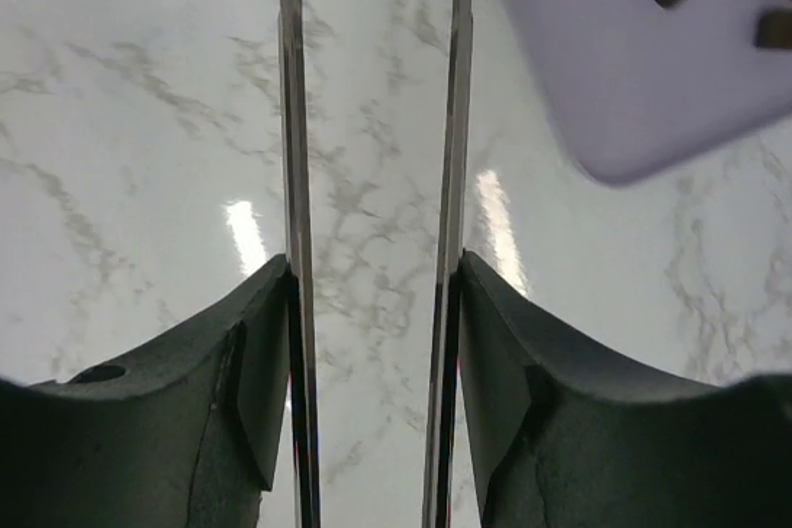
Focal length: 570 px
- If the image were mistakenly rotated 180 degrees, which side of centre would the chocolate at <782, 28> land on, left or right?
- Left.
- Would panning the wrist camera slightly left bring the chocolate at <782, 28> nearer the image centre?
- No.
